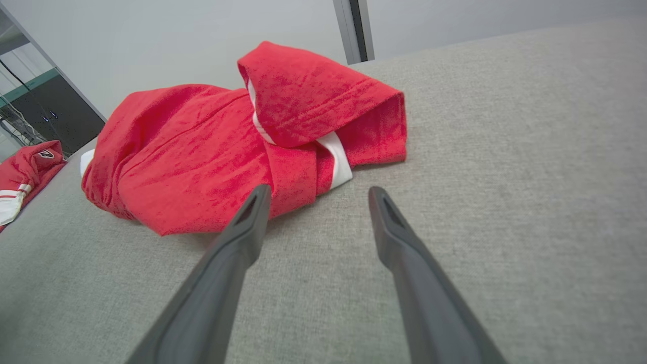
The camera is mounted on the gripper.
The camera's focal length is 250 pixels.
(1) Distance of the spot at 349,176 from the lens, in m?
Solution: about 0.170 metres
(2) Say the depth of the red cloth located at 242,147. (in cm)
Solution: about 16.7 centimetres
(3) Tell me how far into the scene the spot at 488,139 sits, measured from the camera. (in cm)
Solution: about 16.3 centimetres
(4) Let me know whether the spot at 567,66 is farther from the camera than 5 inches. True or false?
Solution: true
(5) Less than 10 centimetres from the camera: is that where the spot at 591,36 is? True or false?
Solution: false
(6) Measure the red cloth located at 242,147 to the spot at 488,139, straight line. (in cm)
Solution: about 16.5 centimetres
